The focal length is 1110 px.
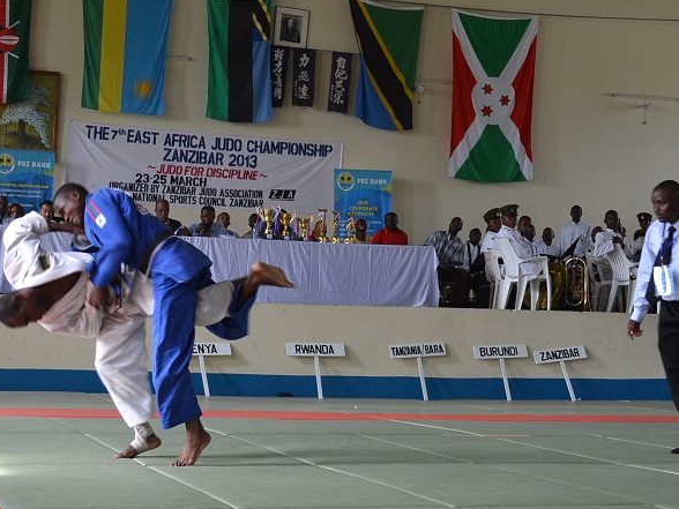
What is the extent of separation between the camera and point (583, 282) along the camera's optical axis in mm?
13243

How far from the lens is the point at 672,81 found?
17.8 meters

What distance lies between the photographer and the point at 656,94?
1774cm

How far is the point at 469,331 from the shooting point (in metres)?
11.7

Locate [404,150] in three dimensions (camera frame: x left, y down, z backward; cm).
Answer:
(-98, -156, -1658)

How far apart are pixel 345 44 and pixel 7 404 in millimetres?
9166

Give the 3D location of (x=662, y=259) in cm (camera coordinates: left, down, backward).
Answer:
(-183, 3, -627)

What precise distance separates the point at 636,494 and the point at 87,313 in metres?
2.56

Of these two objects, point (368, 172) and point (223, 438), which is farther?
point (368, 172)

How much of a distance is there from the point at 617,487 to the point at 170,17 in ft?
39.9

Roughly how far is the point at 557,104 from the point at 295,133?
4266 mm

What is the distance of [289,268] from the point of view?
11566 mm

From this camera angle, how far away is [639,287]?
255 inches

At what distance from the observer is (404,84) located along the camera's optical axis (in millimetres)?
16435

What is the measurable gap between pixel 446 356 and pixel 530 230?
4.46m

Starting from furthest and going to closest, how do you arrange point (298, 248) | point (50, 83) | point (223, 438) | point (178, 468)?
point (50, 83) > point (298, 248) > point (223, 438) > point (178, 468)

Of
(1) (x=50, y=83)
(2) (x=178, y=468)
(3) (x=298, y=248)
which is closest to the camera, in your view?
(2) (x=178, y=468)

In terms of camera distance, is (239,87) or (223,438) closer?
(223,438)

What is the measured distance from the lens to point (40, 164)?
15.0 meters

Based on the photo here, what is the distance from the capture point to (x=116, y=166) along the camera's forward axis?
1539 centimetres

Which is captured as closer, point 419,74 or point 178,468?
point 178,468

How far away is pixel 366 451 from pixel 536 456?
3.00ft

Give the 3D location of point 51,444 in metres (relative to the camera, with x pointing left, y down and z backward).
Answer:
(1.50, 0.99, -5.82)
